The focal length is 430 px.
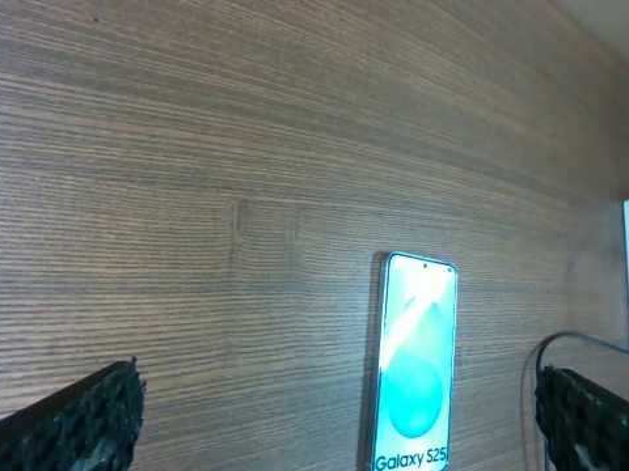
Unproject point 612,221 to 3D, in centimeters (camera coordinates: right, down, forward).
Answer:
(36.9, -1.7, 49.5)

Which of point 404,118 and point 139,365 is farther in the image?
point 404,118

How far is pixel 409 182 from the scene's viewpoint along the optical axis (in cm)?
30.6

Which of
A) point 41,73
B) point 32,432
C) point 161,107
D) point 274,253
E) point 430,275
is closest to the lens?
point 32,432

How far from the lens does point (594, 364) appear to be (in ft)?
1.424

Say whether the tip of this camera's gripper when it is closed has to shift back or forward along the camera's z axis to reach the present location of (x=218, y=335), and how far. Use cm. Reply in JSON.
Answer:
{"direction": "forward", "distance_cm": 12.5}

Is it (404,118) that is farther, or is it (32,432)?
(404,118)

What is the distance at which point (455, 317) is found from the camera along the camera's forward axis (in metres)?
0.303

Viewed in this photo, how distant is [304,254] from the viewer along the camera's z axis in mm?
252

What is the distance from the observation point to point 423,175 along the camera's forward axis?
12.42 inches

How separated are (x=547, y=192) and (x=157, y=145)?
370mm

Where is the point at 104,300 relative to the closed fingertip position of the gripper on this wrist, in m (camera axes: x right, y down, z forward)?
(-0.099, -0.005, 0.099)

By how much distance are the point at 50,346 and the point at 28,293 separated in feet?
0.076

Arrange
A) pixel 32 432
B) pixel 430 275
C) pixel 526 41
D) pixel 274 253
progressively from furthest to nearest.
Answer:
pixel 526 41
pixel 430 275
pixel 274 253
pixel 32 432

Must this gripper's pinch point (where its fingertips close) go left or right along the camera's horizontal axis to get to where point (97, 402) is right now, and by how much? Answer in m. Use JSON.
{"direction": "left", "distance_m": 0.047}

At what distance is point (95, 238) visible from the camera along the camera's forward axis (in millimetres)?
195

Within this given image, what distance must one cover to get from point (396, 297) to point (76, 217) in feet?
0.607

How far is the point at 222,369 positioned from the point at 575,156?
44.7cm

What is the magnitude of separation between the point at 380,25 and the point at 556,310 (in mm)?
313

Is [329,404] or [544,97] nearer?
[329,404]

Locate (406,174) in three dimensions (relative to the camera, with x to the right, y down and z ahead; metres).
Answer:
(0.068, -0.044, 0.305)

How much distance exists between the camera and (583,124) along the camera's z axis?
0.476 metres

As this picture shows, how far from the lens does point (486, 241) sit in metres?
0.350

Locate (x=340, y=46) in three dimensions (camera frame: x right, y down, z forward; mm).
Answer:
(18, -126, 283)

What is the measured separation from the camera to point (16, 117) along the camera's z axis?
184 millimetres

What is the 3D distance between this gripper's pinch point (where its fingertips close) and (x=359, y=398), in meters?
0.182

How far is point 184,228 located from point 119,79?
0.076 meters
